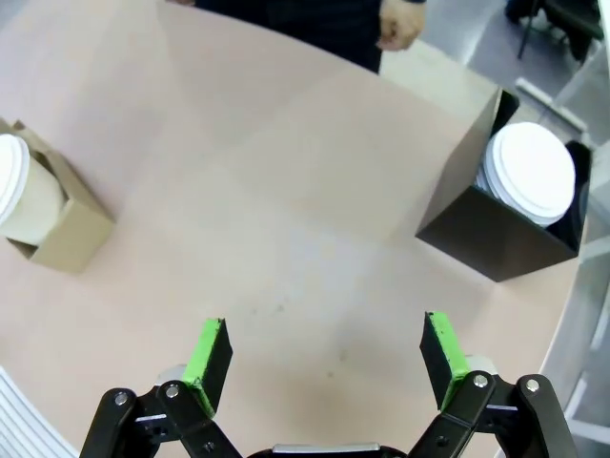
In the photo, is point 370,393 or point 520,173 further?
point 370,393

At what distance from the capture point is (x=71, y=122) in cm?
40.2

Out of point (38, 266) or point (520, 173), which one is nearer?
point (520, 173)

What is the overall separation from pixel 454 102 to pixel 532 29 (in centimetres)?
105.3

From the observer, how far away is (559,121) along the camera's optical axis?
1403mm

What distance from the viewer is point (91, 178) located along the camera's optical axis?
0.378m

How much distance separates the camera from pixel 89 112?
40.4 centimetres

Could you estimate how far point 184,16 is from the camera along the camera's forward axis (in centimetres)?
44.4

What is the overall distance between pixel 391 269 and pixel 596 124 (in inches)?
78.15

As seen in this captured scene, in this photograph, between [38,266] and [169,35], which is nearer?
[38,266]

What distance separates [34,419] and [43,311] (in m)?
0.150

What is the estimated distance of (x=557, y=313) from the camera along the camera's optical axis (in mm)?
333

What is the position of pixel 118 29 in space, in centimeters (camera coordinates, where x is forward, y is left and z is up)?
(44.6, 31.2, 34.7)

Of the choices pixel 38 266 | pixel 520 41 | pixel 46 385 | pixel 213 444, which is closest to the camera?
pixel 213 444

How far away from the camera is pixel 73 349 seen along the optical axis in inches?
12.92

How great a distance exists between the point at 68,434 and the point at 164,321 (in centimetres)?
21.2

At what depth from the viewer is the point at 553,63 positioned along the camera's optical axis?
1.518 meters

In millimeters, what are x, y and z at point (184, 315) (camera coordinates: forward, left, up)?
(339, 126, -81)

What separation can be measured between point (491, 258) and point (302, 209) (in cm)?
19.8

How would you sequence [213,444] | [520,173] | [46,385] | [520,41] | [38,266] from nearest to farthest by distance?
[213,444] → [520,173] → [46,385] → [38,266] → [520,41]

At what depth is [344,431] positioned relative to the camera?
309 mm

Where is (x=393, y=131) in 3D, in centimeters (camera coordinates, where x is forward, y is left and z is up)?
(38.8, -10.3, 12.4)

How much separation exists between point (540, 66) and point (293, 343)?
2.114 m
